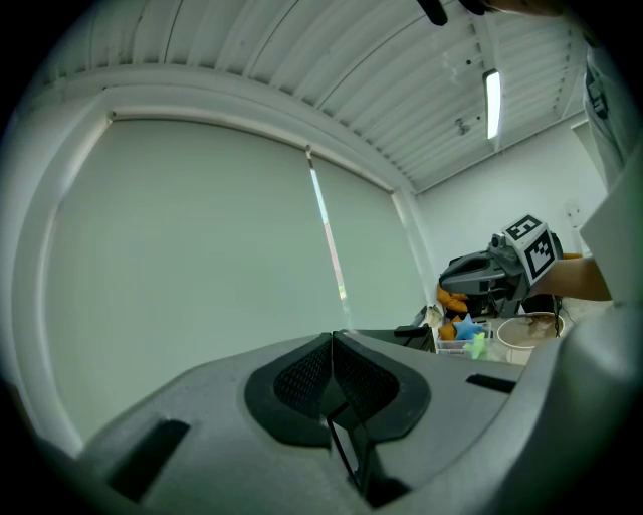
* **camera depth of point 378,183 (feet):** 7.1
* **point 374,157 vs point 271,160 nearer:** point 271,160
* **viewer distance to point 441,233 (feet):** 8.9
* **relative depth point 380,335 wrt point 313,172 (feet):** -2.7
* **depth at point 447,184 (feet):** 8.3
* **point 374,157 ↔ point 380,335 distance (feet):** 7.3
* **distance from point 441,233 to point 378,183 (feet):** 5.9
